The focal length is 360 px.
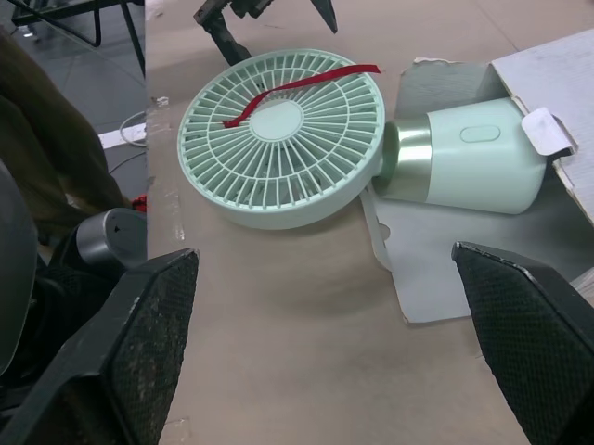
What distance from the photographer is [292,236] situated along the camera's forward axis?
0.283 m

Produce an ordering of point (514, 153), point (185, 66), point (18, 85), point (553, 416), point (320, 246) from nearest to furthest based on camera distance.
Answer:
point (553, 416), point (514, 153), point (320, 246), point (185, 66), point (18, 85)

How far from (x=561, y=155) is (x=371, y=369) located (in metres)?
0.165

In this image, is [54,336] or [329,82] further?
[54,336]

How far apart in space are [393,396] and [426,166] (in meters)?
0.144

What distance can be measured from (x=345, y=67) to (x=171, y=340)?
23.1cm

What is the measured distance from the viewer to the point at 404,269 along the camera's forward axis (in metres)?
0.259

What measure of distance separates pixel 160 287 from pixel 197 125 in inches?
8.20

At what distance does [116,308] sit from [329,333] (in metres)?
0.192

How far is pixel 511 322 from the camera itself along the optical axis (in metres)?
0.075

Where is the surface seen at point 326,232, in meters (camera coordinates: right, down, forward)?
(0.021, 0.005, 0.282)

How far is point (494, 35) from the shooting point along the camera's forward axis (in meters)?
0.384

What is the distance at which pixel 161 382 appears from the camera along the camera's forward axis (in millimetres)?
72

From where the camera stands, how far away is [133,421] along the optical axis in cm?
6.2

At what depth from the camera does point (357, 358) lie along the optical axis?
0.231 m

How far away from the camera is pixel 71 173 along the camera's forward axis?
0.933 meters

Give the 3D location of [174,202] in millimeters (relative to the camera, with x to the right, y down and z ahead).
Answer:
(-106, -19, 313)

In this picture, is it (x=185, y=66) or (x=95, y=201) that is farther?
(x=95, y=201)

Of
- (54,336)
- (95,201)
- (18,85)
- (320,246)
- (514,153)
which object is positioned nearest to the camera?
(514,153)

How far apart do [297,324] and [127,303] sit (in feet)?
0.622

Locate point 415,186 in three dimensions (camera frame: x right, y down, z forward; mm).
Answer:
(79, -26, 249)

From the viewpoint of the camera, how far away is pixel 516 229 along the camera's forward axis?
265 mm
